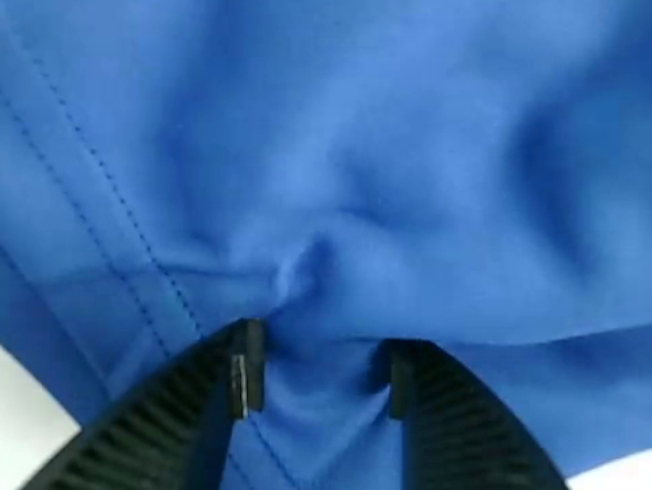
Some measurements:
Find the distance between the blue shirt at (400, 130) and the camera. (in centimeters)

11.9 cm

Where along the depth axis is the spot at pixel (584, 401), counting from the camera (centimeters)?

14.3 cm

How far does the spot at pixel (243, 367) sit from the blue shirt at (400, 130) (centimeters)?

5.5 cm

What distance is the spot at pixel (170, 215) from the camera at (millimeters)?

120 mm

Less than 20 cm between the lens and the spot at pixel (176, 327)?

yes

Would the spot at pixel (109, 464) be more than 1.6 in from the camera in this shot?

yes

